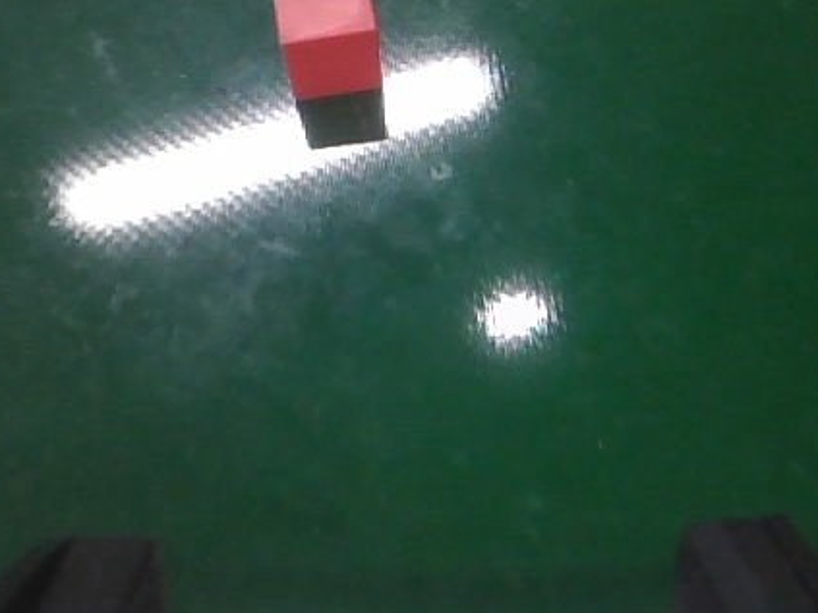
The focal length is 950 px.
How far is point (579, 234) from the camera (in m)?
0.35
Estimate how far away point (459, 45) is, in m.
0.38
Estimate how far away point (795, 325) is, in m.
0.33
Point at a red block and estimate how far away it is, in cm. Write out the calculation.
Location: (323, 4)
Edge pixels: (278, 35), (376, 20)
Apparent size = √((376 − 278)² + (35 − 20)²) = 99 px
Actual size ≈ 3.6 cm
Distance from the camera = focal length × actual size ÷ apparent size = 950 × 3.6 ÷ 99 = 34.5 cm
